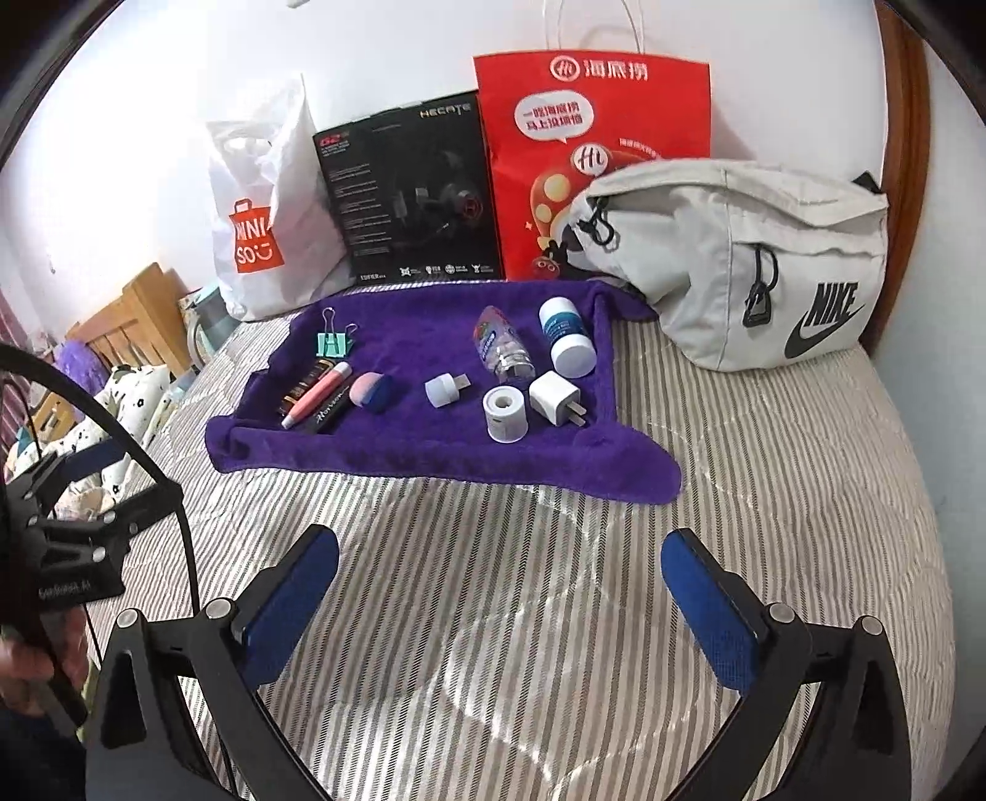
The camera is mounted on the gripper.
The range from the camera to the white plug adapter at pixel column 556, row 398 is two hundred sixty-five millimetres.
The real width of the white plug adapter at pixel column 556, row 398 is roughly forty-three millimetres.
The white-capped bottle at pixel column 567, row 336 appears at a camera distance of two hundred ninety-four millimetres.
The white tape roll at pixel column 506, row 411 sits two hundred fifty-nine millimetres from the camera.
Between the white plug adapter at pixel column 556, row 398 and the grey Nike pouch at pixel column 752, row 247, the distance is one hundred ninety-four millimetres.
